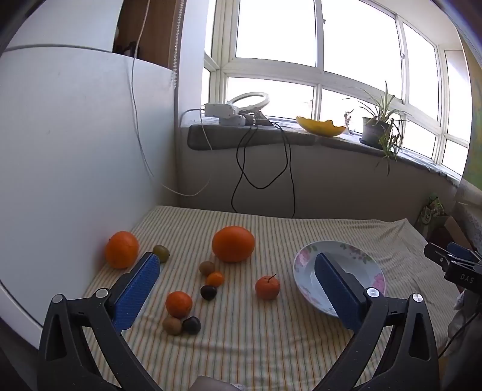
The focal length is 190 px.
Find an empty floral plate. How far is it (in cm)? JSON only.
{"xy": [307, 256], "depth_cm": 30.4}
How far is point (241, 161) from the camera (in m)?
0.572
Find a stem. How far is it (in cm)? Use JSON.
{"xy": [270, 278], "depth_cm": 24.8}
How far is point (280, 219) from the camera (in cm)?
44.9
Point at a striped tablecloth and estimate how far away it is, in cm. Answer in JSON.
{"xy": [271, 340], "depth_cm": 18.8}
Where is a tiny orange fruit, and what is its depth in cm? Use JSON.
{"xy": [215, 278], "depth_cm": 27.0}
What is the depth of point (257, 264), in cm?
31.6
